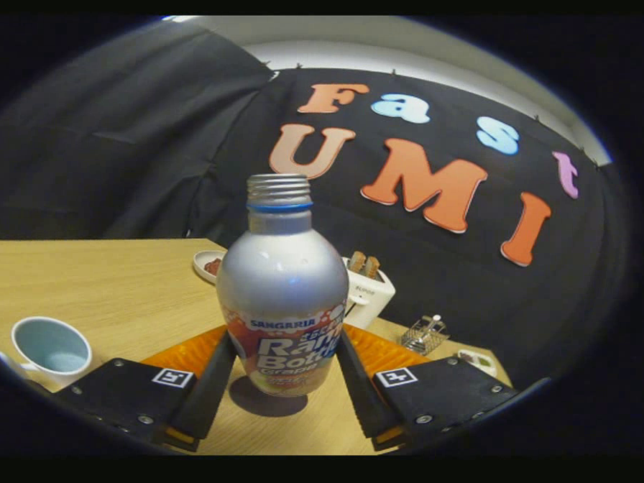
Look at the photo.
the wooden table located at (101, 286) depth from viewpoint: 22.2 cm
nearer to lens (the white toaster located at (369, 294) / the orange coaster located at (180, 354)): the orange coaster
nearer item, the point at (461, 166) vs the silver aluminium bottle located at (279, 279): the silver aluminium bottle located at (279, 279)
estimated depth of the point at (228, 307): 9.3 cm
